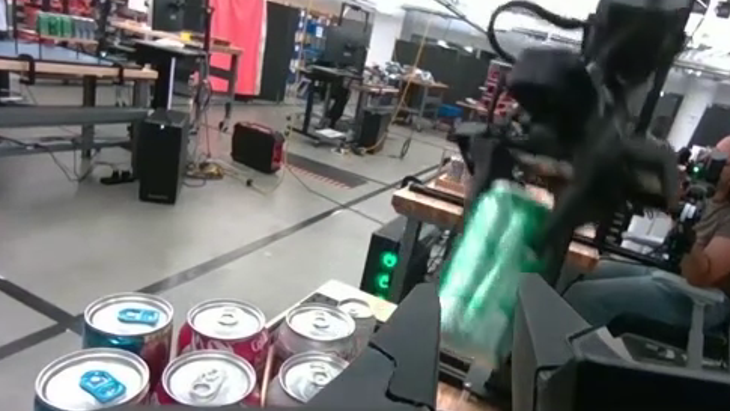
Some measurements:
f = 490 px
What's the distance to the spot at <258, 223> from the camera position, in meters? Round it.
3.6 m
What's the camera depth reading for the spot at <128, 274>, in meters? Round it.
2.6 m
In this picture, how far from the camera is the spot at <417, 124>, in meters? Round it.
5.9 m
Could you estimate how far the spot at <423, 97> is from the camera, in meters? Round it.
5.8 m
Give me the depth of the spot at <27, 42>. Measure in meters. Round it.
3.1 m
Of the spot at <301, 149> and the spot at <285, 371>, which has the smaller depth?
The spot at <285, 371>
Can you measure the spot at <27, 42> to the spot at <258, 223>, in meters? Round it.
1.8 m
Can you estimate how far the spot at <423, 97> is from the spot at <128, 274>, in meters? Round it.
4.0 m
